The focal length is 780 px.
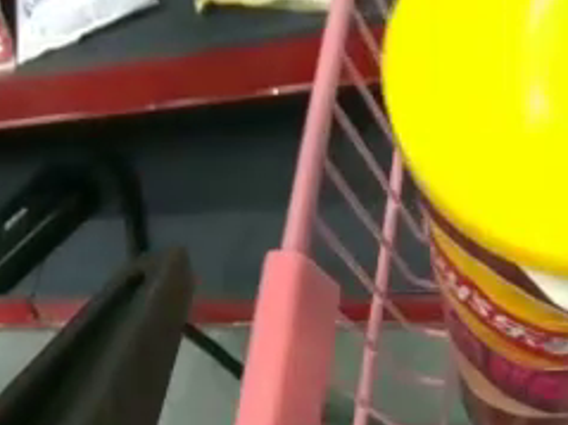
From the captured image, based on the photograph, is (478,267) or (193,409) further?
(193,409)

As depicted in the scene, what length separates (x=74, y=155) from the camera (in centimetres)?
120.6

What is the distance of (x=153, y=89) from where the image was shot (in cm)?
65.4

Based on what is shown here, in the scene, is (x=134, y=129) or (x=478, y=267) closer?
(x=478, y=267)

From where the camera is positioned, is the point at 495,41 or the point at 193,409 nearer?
the point at 495,41

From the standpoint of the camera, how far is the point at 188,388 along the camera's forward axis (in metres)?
1.095

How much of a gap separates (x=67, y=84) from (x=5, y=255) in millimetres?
533

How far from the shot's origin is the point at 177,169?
44.14 inches

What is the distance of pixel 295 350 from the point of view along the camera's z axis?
206 mm

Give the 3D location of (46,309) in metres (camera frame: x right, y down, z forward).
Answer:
(-0.327, 0.143, 1.169)

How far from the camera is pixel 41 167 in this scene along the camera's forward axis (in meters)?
1.224

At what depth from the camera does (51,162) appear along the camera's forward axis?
1220mm

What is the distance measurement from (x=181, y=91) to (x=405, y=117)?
547 mm

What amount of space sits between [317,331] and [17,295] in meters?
1.043

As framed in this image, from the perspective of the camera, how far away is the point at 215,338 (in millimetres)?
1060

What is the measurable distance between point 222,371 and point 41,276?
0.306 metres

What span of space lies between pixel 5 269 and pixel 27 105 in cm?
49.9

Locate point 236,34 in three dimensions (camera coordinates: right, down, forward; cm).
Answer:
(-3.1, -12.7, 59.9)

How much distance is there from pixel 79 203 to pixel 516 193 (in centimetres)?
109.7

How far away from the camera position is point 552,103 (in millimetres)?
100

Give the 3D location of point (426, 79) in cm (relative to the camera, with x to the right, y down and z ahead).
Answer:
(2.0, -1.8, 11.1)
